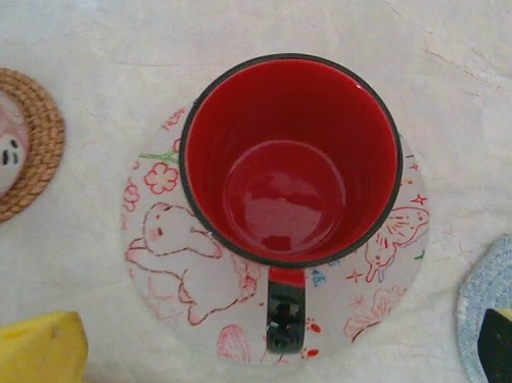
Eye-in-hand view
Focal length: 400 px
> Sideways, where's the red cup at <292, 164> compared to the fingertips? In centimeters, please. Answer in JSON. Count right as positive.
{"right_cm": 0.7}
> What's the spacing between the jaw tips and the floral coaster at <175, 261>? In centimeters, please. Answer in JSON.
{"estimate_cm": 15.1}
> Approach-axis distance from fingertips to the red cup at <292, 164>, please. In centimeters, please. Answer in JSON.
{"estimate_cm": 15.3}
